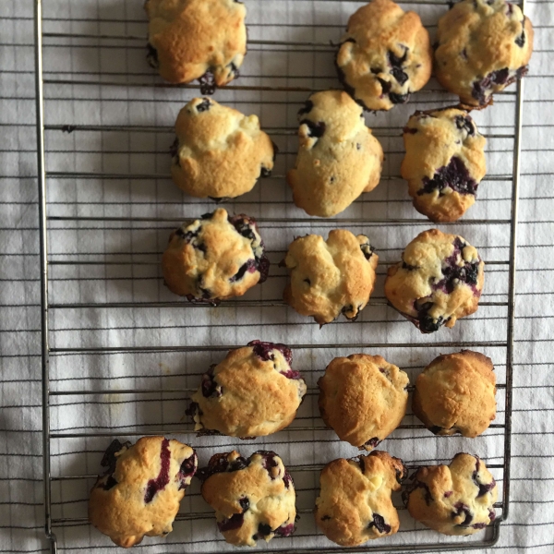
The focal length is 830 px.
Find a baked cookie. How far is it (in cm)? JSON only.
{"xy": [333, 155], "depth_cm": 45.9}
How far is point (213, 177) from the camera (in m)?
0.46
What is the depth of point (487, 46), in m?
0.46
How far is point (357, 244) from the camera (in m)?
0.47
